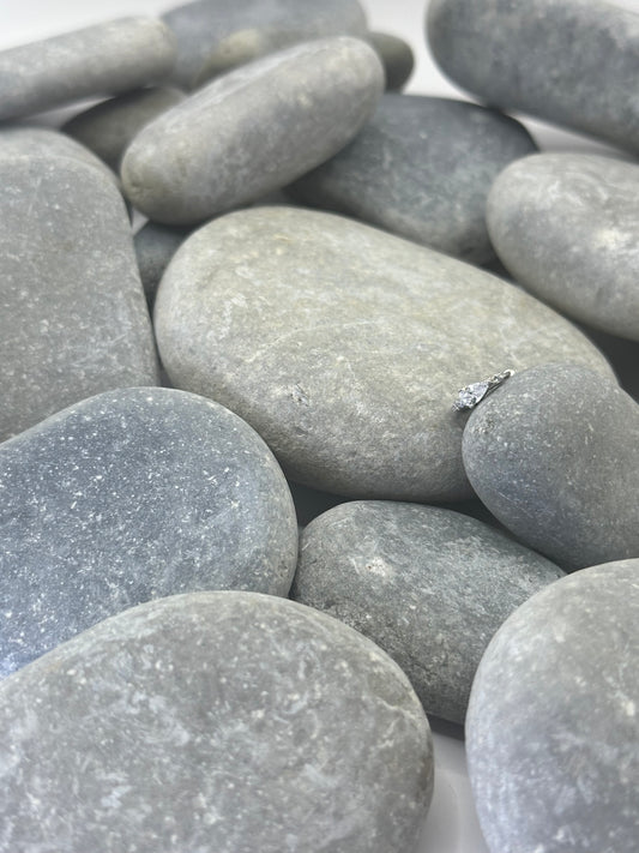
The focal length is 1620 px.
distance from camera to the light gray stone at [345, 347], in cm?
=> It's about 32.4cm away.
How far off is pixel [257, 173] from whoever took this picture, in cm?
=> The depth is 36.9cm.
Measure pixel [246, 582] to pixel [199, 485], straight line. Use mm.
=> It comes to 21mm.
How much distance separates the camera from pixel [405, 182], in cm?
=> It's 38.9cm away.
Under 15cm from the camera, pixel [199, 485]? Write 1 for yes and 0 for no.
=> 0
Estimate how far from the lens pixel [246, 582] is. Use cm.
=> I'd say 28.5cm.
